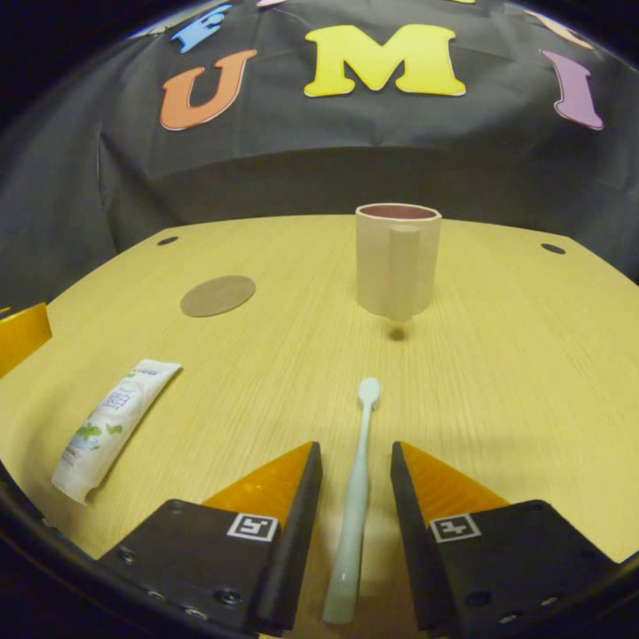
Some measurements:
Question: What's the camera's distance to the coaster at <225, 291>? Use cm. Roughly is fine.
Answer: It's 31 cm away.

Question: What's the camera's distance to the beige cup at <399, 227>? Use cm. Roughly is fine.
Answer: It's 19 cm away.

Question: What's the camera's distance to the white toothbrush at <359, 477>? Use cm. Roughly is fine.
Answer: It's 13 cm away.

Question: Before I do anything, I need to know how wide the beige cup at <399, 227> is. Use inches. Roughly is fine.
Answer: About 3 in.

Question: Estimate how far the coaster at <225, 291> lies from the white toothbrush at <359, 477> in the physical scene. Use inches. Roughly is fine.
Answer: It's about 11 in.

